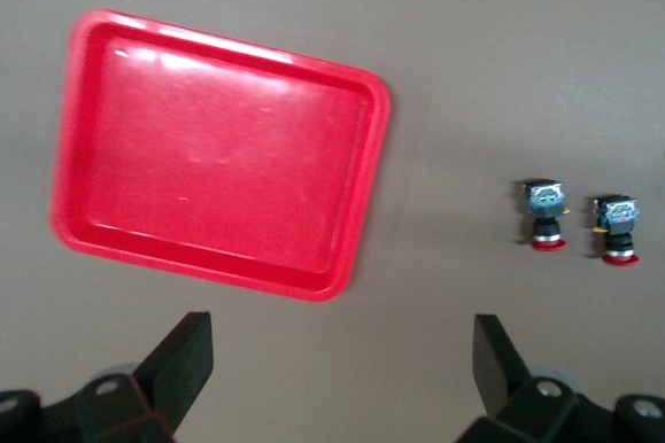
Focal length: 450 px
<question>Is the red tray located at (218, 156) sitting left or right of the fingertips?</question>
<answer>left</answer>
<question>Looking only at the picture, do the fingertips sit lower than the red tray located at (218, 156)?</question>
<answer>yes</answer>
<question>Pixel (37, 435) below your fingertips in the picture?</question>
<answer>yes</answer>
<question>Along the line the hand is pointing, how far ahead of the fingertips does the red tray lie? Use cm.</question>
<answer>34.3</answer>
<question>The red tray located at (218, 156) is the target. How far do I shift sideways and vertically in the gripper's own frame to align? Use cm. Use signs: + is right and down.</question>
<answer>-16.2, -5.0</answer>
